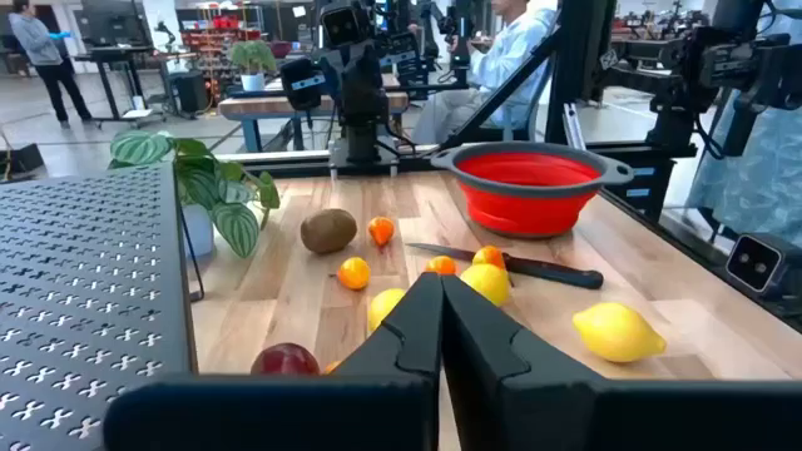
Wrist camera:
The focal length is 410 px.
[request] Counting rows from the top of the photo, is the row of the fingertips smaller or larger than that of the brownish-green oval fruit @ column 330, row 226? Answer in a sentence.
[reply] The row number is larger for the fingertips.
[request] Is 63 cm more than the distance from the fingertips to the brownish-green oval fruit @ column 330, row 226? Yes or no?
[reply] Yes.
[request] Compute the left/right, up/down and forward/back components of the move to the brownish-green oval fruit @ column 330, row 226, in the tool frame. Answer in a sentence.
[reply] The TCP reaches the brownish-green oval fruit @ column 330, row 226 after a tool-frame translation of 0.100 m left, 0.108 m down and 0.364 m forward.
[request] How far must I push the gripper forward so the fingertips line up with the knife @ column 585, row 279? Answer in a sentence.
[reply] Only counting the approach direction, the knife @ column 585, row 279 is forward of the fingertip plane by 0.287 m.
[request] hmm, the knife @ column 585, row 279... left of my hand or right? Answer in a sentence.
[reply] To bring the tool in line with the knife @ column 585, row 279, nudge it right.
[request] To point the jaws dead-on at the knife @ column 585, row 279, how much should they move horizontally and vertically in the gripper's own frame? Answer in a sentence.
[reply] To line the gripper up with the knife @ column 585, row 279 in its own frame, it should move 0.181 m right and 0.141 m down.
